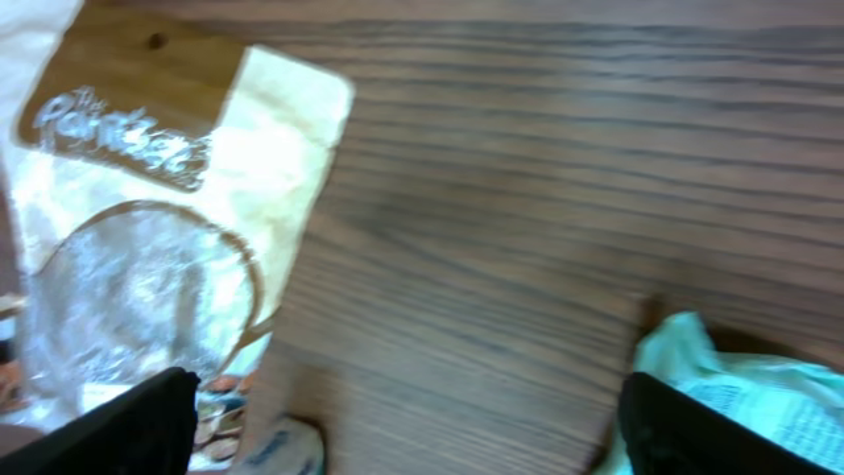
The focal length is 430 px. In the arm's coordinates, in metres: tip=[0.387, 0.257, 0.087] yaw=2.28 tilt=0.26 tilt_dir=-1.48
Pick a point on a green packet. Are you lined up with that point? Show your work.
Green packet: pixel (778, 393)
Spot straight below the gripper: (464, 260)
Error right in the image ≈ 0.105 m
Error up in the image ≈ -0.025 m
Image right, in the arm's axes = (cos(yaw), sin(yaw)) = (cos(2.28), sin(2.28)) = (-0.651, 0.759)
Image up, in the arm's axes = (-sin(yaw), cos(yaw)) = (-0.759, -0.651)
Move = error right × image right + error up × image up = 0.105 × (-0.651, 0.759) + (-0.025) × (-0.759, -0.651) = (-0.049, 0.096) m
New position = tip + move = (0.387, 0.257) + (-0.049, 0.096) = (0.338, 0.353) m
Distance to move = √((-0.049)² + 0.096²) = 0.108 m
Lined up (within 0.02 m)? 0.108 ≥ 0.02, so no
